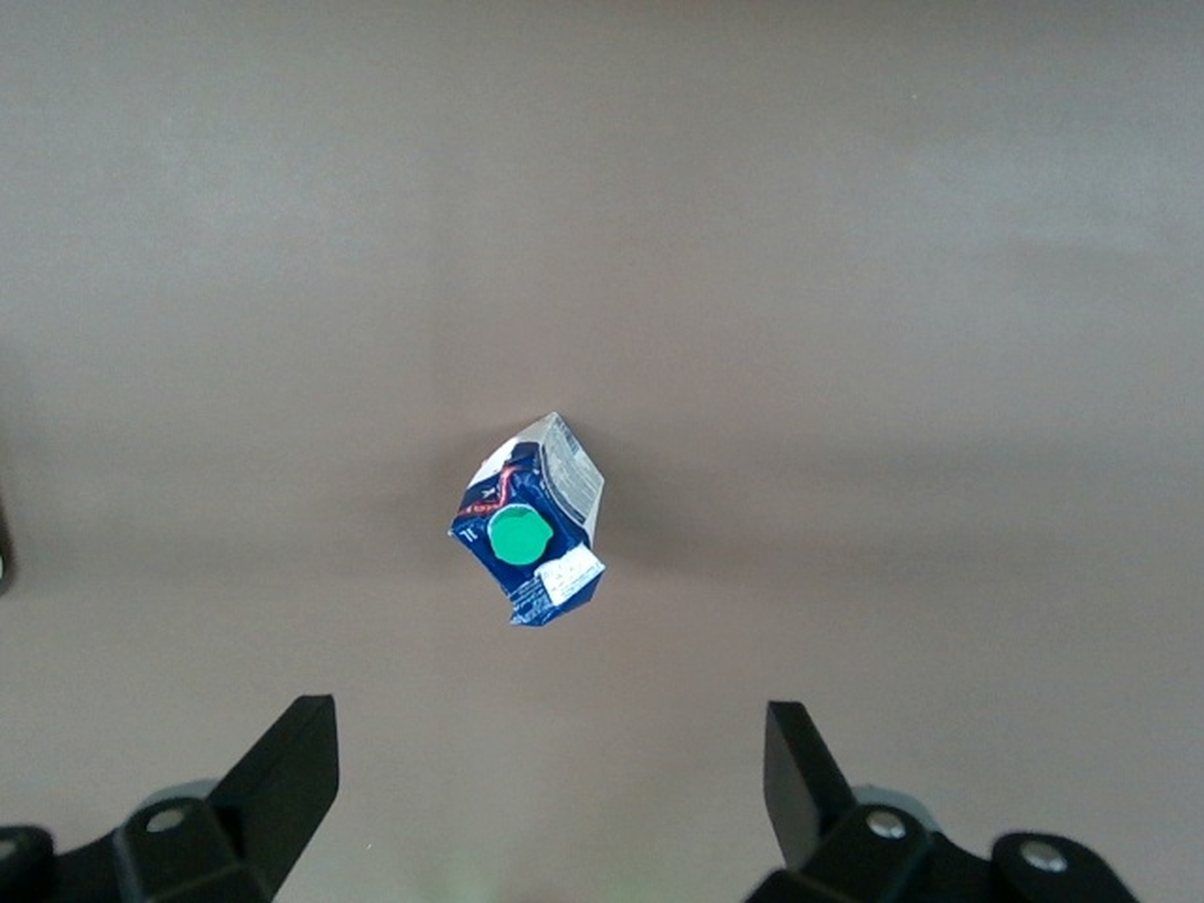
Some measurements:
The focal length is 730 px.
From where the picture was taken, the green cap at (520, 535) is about 0.398 meters away.
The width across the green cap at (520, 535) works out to 0.033 meters.
